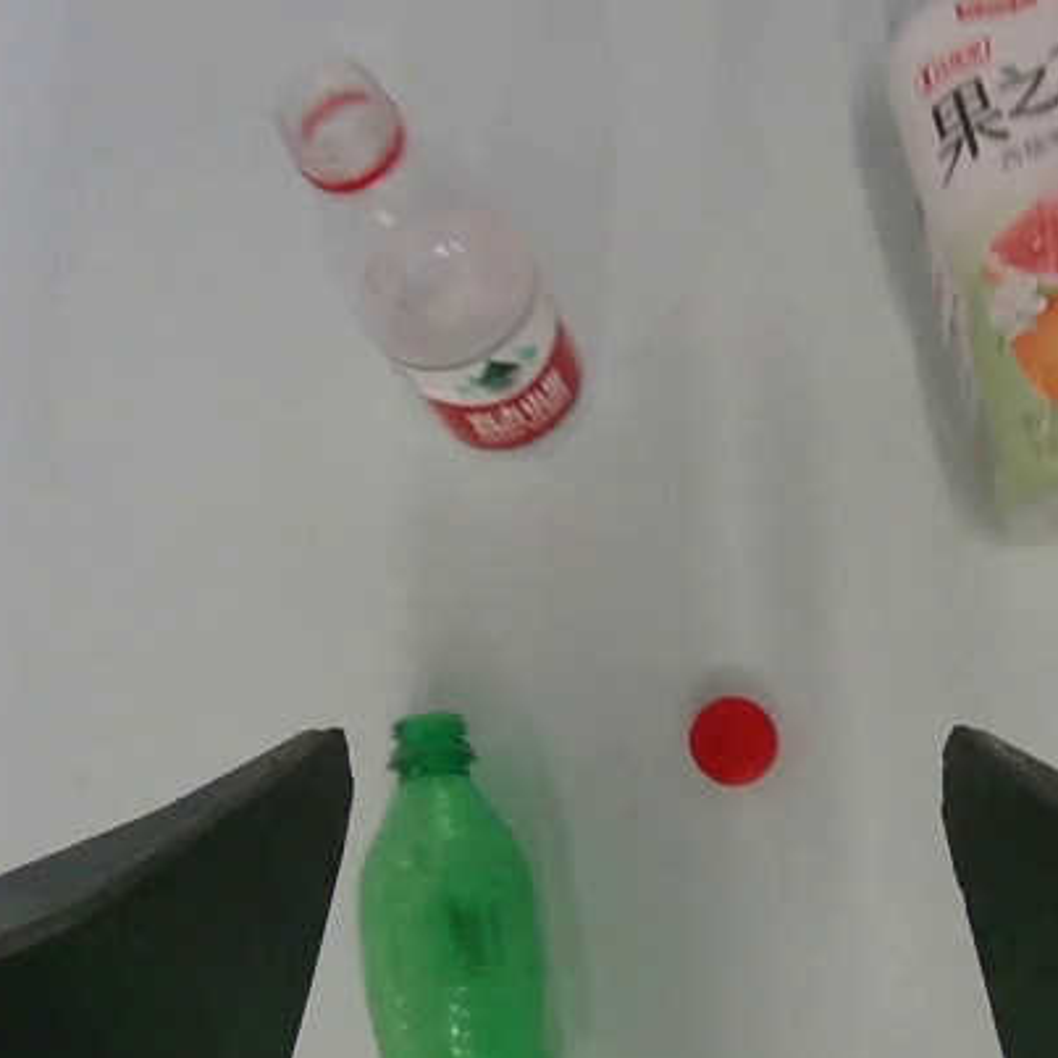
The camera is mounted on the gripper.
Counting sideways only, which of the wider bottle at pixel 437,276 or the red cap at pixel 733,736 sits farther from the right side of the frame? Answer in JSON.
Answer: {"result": "the wider bottle"}
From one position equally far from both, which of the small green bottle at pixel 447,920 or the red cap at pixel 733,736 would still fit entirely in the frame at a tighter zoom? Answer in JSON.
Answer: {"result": "the red cap"}
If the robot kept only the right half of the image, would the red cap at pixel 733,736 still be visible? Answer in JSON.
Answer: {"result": "yes"}
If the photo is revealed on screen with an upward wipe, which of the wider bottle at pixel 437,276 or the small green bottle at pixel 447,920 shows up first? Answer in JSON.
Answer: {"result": "the small green bottle"}
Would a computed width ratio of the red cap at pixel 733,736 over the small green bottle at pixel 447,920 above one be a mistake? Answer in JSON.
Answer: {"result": "yes"}
